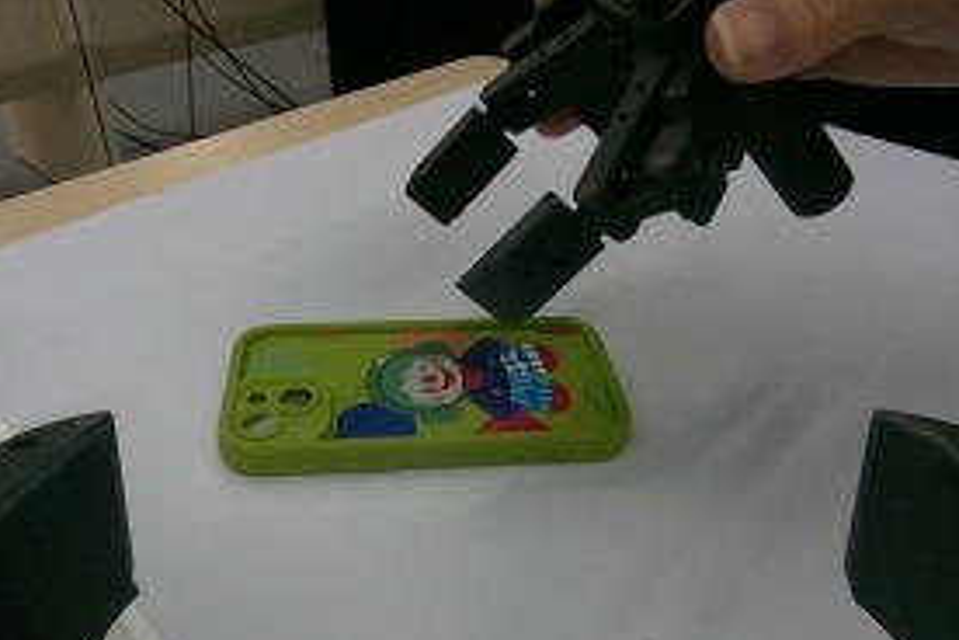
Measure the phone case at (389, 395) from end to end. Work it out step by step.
Actual span ≈ 15.0 cm
Edges: (222, 401), (618, 389)
Apparent span = √((618 − 222)² + (401 − 389)²) = 396 px
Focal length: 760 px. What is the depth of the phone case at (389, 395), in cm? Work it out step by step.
Depth = focal length × actual span ÷ apparent span = 760 × 15.0 ÷ 396 = 28.8 cm
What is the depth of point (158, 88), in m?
1.981
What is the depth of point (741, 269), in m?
0.390
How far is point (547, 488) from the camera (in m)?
0.268
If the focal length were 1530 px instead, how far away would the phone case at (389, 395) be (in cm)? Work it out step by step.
Depth = focal length × actual span ÷ apparent span = 1530 × 15.0 ÷ 396 = 58.0 cm
